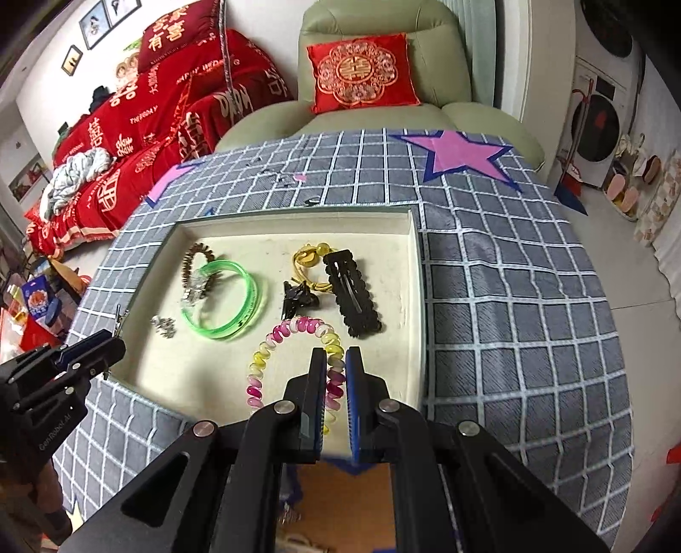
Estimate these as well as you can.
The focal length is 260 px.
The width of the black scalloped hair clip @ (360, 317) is 2.7 cm.
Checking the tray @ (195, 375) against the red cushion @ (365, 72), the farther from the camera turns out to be the red cushion.
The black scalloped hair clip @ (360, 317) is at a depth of 20.7 cm.
